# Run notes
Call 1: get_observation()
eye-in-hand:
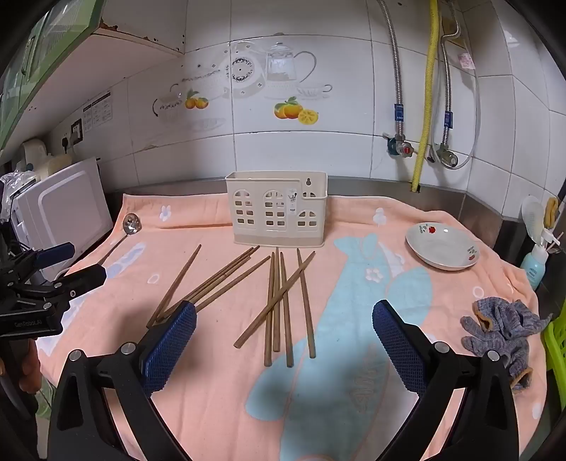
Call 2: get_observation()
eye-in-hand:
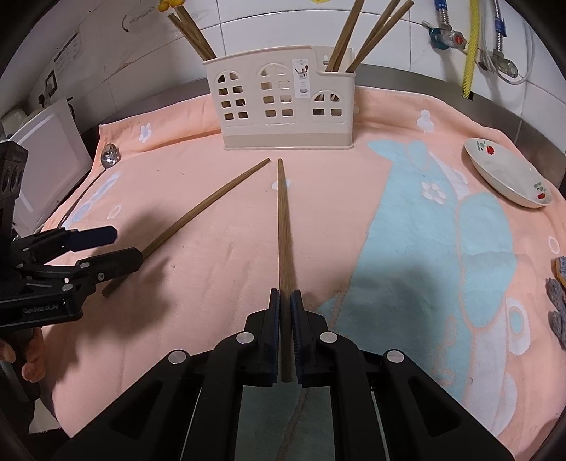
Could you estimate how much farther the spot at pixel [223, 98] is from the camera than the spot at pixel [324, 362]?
0.171 m, approximately.
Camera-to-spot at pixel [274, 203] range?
0.202 m, roughly.
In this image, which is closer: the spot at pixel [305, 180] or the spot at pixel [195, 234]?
Pretty sure it's the spot at pixel [195, 234].
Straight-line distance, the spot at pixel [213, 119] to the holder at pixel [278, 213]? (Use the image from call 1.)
0.290 m
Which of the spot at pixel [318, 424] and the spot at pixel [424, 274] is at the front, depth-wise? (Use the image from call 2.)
The spot at pixel [318, 424] is the nearer one.
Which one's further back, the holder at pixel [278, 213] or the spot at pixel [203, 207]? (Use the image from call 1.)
The spot at pixel [203, 207], by depth.
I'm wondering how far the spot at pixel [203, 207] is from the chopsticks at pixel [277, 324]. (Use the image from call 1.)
Close to 0.362 m.
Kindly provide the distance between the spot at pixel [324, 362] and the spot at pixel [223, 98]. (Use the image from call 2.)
Somewhere around 0.305 m.
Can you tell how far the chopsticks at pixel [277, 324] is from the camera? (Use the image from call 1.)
That's 0.277 m.
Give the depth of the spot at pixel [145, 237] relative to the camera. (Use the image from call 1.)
About 0.502 m from the camera.
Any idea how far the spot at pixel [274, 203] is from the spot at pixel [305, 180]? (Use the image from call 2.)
I get 0.049 m.
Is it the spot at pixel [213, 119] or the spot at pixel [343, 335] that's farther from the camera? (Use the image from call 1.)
It's the spot at pixel [213, 119].
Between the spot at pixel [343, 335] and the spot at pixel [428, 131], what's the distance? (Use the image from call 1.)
Around 0.479 m, point to point.
